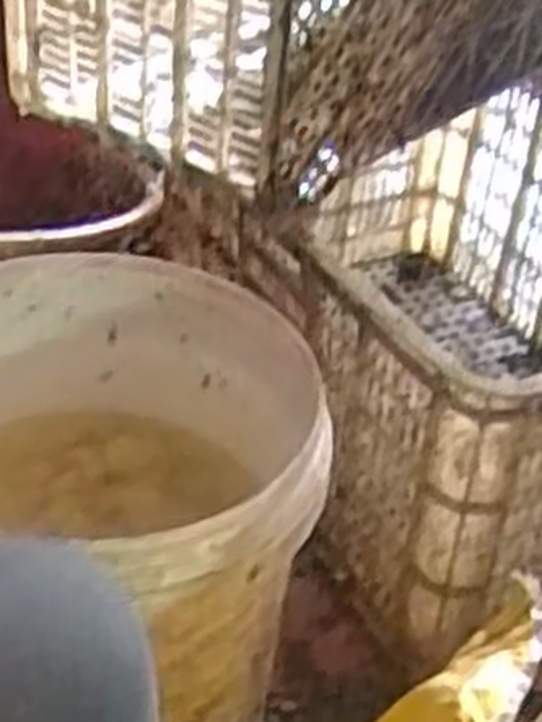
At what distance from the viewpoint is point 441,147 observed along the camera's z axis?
148.7 cm

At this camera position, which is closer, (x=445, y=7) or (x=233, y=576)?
(x=233, y=576)

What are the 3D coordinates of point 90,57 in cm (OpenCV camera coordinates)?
(-16.0, -27.0, 108.2)

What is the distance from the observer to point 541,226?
1.413 meters

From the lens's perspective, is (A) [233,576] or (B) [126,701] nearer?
(B) [126,701]

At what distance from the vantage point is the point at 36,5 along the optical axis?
1078mm

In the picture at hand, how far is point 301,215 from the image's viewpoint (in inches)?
40.29

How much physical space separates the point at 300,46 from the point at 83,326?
27.1 centimetres

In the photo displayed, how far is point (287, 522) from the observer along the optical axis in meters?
0.739

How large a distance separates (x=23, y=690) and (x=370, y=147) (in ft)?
2.347

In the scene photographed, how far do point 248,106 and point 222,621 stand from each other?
1.386ft

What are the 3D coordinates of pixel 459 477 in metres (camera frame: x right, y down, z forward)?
(0.143, 0.088, 0.962)

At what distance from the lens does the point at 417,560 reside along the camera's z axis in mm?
1027

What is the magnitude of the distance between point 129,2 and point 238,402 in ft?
1.157

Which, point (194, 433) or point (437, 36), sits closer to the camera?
point (194, 433)

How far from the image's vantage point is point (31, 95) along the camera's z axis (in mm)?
1147

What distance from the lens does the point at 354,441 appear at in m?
1.098

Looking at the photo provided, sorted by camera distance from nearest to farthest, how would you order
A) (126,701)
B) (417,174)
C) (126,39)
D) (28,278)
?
(126,701)
(28,278)
(126,39)
(417,174)

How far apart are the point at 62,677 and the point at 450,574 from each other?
58.9cm

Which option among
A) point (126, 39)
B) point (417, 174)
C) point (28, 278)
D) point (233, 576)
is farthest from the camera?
point (417, 174)

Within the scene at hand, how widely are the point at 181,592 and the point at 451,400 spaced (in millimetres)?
316

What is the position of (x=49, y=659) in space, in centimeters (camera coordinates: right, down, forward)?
(-8.5, 11.4, 47.8)

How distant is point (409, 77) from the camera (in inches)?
41.91
